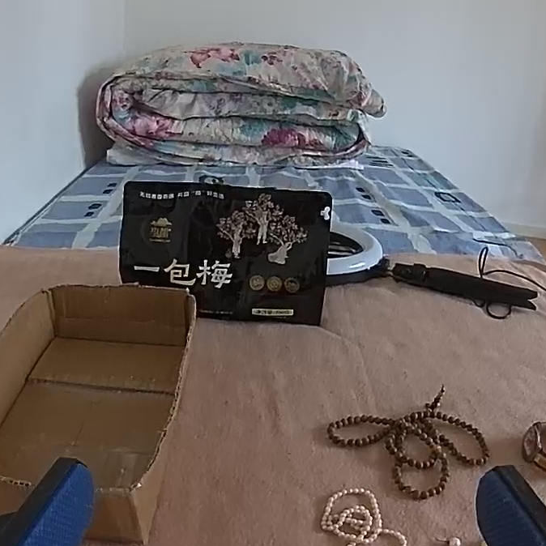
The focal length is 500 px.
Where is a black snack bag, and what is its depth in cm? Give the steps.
Pixel: (248, 249)
Opposite edges: (120, 243), (326, 258)
Size in the image = √((326 - 120)² + (258 - 243)²) = 207 px
Actual size ≈ 23.3 cm
Depth = focal length × actual size / size in the image = 500 × 23.3 / 207 = 56.3 cm
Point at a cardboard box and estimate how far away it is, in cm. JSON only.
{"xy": [82, 374], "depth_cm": 45.7}
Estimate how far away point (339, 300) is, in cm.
63.3
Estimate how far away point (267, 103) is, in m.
1.191
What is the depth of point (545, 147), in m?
1.744
